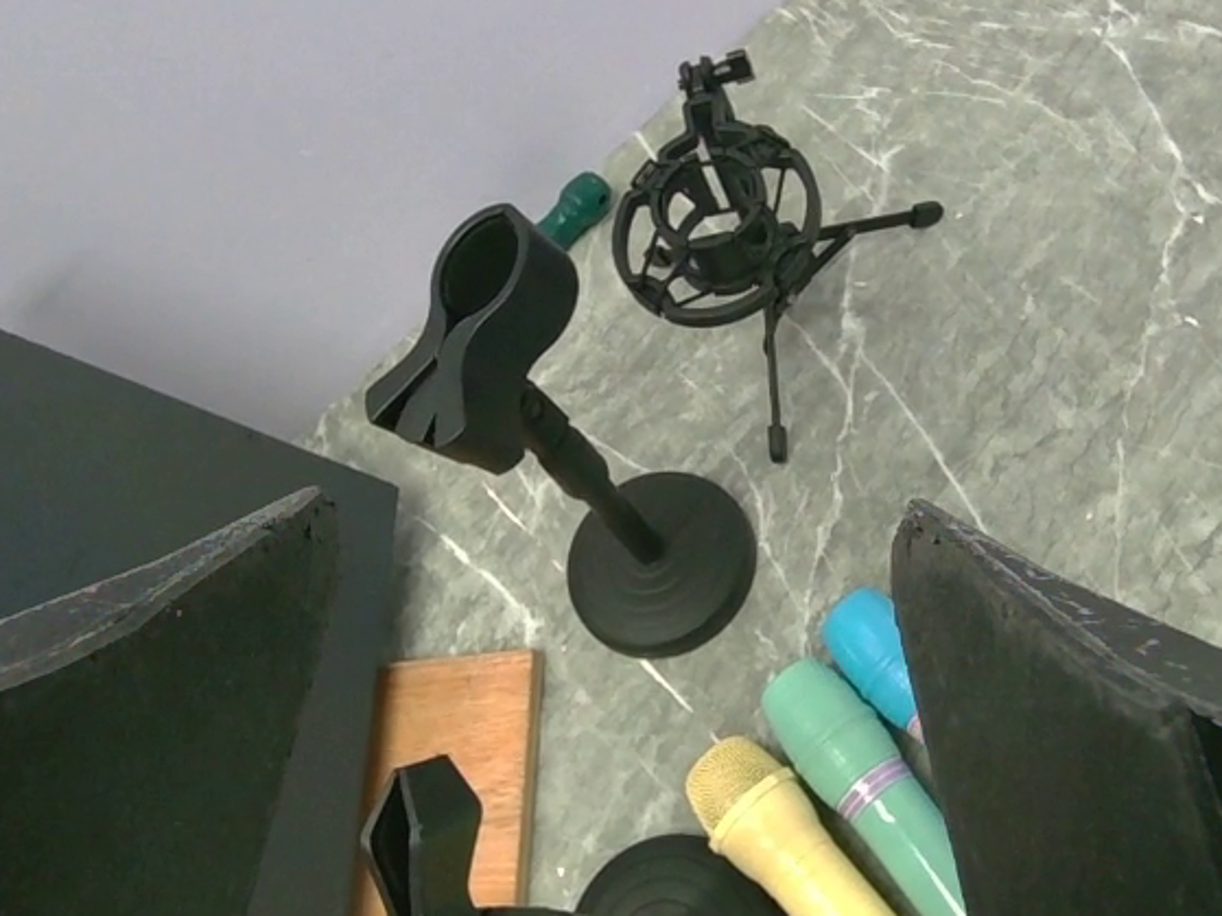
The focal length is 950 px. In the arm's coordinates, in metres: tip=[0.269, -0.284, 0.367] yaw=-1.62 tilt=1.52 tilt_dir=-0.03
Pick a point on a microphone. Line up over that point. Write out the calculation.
Microphone: pixel (831, 735)
Going straight down, the gripper lands at: (883, 874)
Offset right in the picture ~ -0.015 m
Offset up in the picture ~ 0.055 m
Picture right, in the arm's axes = (cos(yaw), sin(yaw)) = (cos(-1.62), sin(-1.62)) = (-0.049, -0.999)
Picture up, in the arm's axes = (-sin(yaw), cos(yaw)) = (0.999, -0.049)
Move = offset right * picture right + offset up * picture up = -0.015 * (-0.049, -0.999) + 0.055 * (0.999, -0.049) = (0.056, 0.012) m
Goal = tip + move = (0.269, -0.284) + (0.056, 0.012) = (0.325, -0.272) m
Length of the move = sqrt(0.056**2 + 0.012**2) = 0.057 m
Lined up before the move (within 0.02 m)? 0.057 >= 0.02, so no
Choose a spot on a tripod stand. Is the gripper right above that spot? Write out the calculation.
Tripod stand: pixel (735, 248)
Going straight down, the gripper lands at: (883, 874)
Offset right in the picture ~ -0.015 m
Offset up in the picture ~ 0.219 m
Picture right, in the arm's axes = (cos(yaw), sin(yaw)) = (cos(-1.62), sin(-1.62)) = (-0.049, -0.999)
Picture up, in the arm's axes = (-sin(yaw), cos(yaw)) = (0.999, -0.049)
Move = offset right * picture right + offset up * picture up = -0.015 * (-0.049, -0.999) + 0.219 * (0.999, -0.049) = (0.220, 0.004) m
Goal = tip + move = (0.269, -0.284) + (0.220, 0.004) = (0.489, -0.280) m
Length of the move = sqrt(0.220**2 + 0.004**2) = 0.220 m
Lined up (within 0.02 m)? 0.220 >= 0.02, so no
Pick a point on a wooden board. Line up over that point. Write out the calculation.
Wooden board: pixel (460, 702)
Going straight down, the gripper lands at: (883, 874)
Offset right in the picture ~ -0.222 m
Offset up in the picture ~ 0.098 m
Picture right, in the arm's axes = (cos(yaw), sin(yaw)) = (cos(-1.62), sin(-1.62)) = (-0.049, -0.999)
Picture up, in the arm's axes = (-sin(yaw), cos(yaw)) = (0.999, -0.049)
Move = offset right * picture right + offset up * picture up = -0.222 * (-0.049, -0.999) + 0.098 * (0.999, -0.049) = (0.109, 0.217) m
Goal = tip + move = (0.269, -0.284) + (0.109, 0.217) = (0.378, -0.067) m
Length of the move = sqrt(0.109**2 + 0.217**2) = 0.243 m
Lined up before the move (within 0.02 m)? 0.243 >= 0.02, so no
